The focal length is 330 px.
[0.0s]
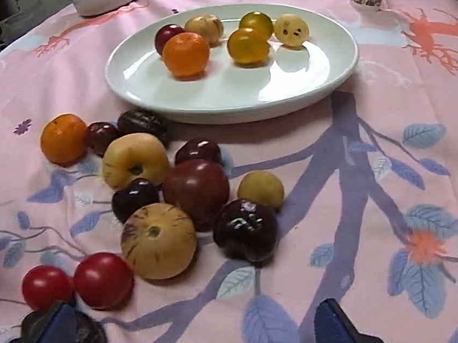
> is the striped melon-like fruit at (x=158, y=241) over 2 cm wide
yep
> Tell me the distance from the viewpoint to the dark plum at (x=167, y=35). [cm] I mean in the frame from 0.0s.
~32.6 cm
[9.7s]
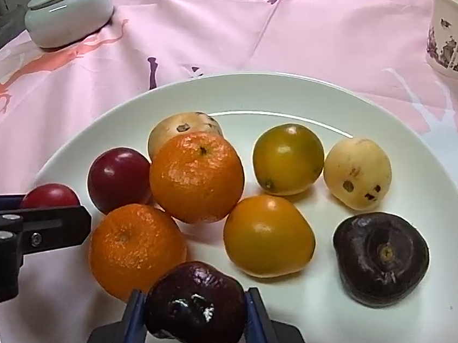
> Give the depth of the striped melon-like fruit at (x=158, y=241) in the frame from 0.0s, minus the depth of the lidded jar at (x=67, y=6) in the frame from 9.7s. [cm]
-20.0 cm
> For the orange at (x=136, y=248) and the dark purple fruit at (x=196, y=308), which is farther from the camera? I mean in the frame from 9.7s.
the orange
